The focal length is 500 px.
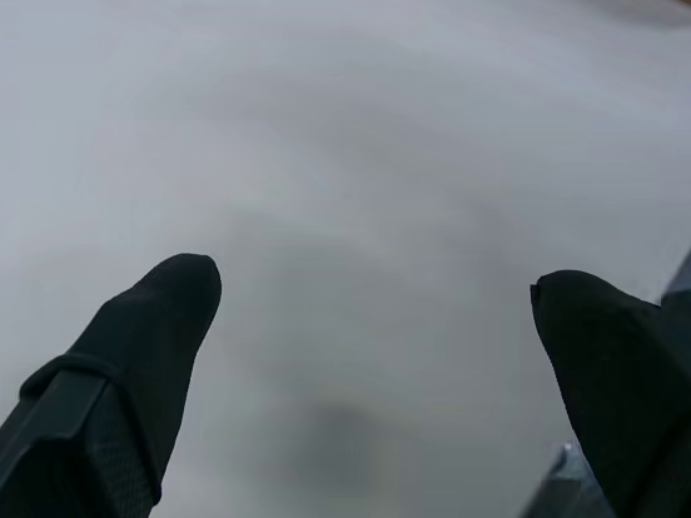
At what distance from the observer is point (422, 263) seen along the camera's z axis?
14.9 cm

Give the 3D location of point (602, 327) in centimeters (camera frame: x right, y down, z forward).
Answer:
(4.0, 1.1, 7.7)

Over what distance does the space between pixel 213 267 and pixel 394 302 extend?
5.8cm

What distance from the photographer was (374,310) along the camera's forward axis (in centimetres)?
13.8

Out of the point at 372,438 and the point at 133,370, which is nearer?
the point at 133,370

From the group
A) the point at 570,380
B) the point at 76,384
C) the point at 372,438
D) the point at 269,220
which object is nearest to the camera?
the point at 76,384

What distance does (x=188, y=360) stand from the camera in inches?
3.32

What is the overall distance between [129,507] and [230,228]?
94mm

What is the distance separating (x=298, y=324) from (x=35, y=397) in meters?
0.07

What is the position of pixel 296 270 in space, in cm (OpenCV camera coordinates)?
(-1.4, 0.3, 14.2)

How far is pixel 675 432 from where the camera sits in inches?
2.46

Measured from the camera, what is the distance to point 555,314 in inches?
3.56

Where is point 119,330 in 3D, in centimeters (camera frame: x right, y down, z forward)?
(-3.1, 1.0, 6.7)

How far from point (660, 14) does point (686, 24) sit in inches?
0.54

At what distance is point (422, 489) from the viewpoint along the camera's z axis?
0.11 meters

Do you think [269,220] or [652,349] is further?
[269,220]

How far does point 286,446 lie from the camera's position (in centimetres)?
10.9

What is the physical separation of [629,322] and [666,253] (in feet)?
0.40

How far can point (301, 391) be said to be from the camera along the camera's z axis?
0.12 meters

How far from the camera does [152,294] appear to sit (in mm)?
78

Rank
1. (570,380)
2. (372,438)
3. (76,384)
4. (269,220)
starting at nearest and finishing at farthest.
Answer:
(76,384)
(570,380)
(372,438)
(269,220)

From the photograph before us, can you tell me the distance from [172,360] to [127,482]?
19mm

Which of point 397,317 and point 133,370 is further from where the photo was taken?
point 397,317
